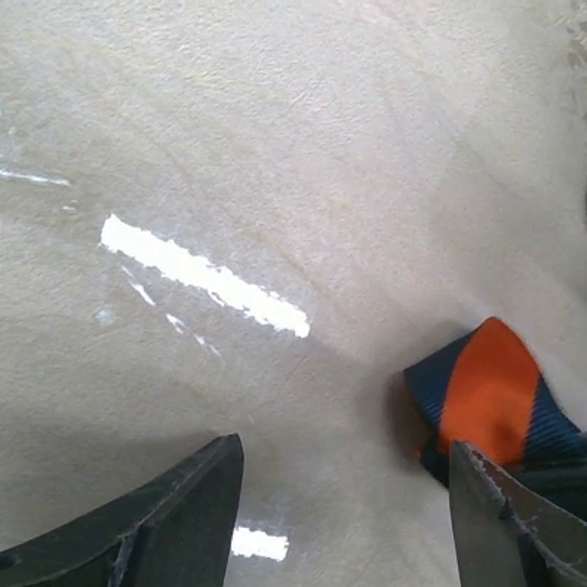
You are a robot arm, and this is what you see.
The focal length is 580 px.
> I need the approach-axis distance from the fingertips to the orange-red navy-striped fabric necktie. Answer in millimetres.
20 millimeters
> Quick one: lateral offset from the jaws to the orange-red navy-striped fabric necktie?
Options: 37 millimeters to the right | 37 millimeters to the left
37 millimeters to the right
